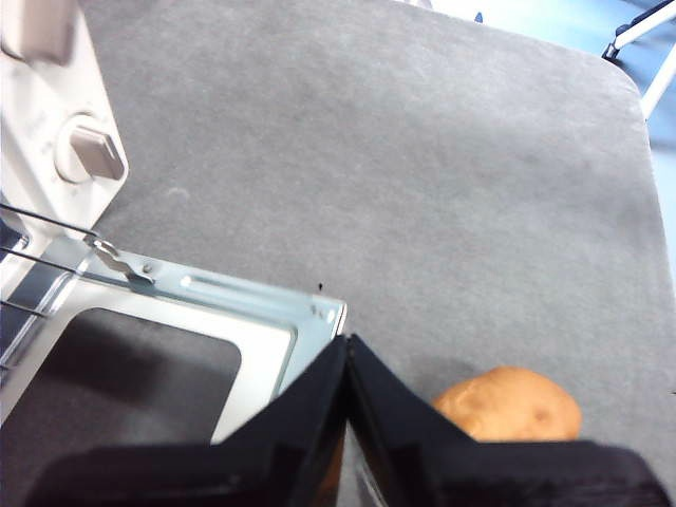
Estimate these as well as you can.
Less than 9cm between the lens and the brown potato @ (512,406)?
nope
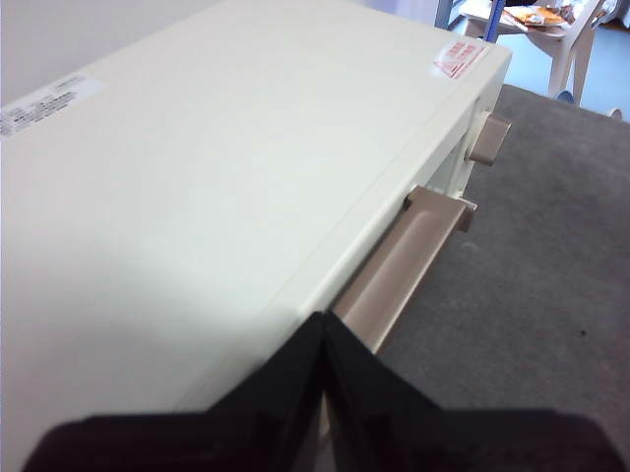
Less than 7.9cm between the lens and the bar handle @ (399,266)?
nope
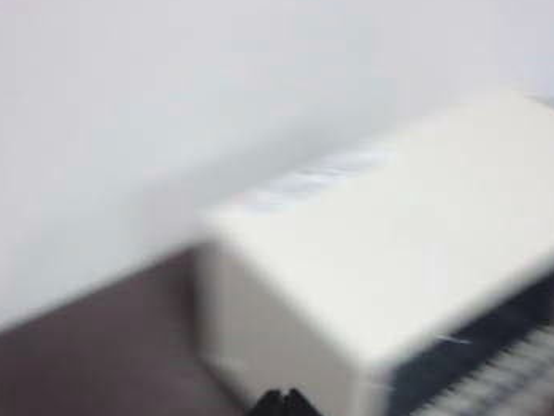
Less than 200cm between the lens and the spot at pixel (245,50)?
yep
